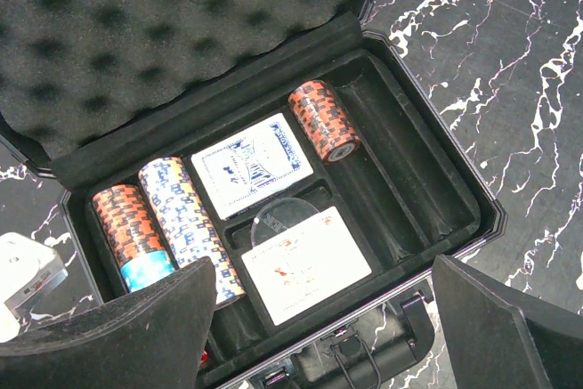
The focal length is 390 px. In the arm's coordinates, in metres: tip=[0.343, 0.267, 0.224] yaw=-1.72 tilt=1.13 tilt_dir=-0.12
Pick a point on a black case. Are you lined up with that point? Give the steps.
Black case: pixel (406, 190)
Where the gripper would land, going straight down: (337, 291)
Gap right in the image ~ 0.064 m
Gap up in the image ~ 0.091 m
Image right, in the arm's axes = (cos(yaw), sin(yaw)) = (cos(-1.72), sin(-1.72)) = (-0.149, -0.989)
Image up, in the arm's axes = (-sin(yaw), cos(yaw)) = (0.989, -0.149)
Move = gap right * image right + gap up * image up = 0.064 * (-0.149, -0.989) + 0.091 * (0.989, -0.149) = (0.080, -0.077) m
New position = tip + move = (0.343, 0.267) + (0.080, -0.077) = (0.423, 0.190) m
Distance to move = sqrt(0.080**2 + (-0.077)**2) = 0.111 m
Lined up (within 0.02 m)? 0.111 >= 0.02, so no
